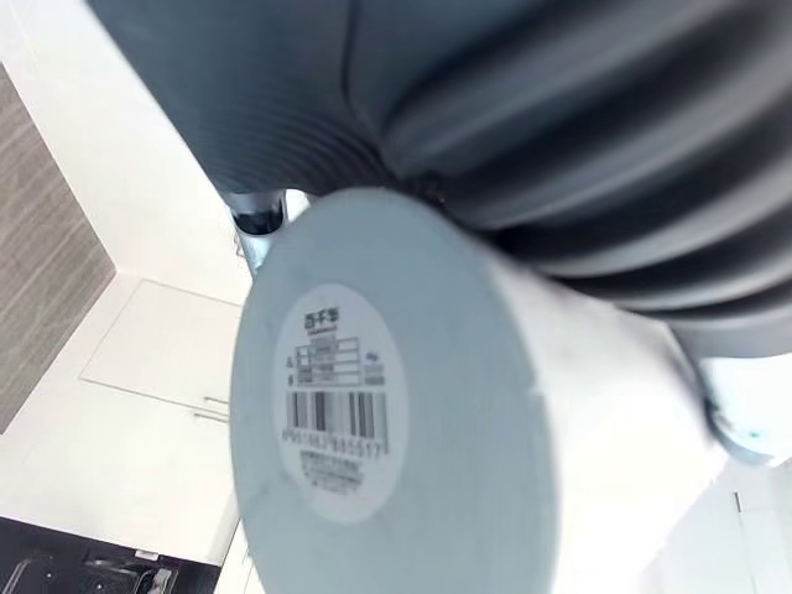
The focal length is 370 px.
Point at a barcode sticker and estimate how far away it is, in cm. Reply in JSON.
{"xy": [333, 402], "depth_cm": 7.6}
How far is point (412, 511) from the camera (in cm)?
6.4
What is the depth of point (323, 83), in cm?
6.2
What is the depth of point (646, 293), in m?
0.060
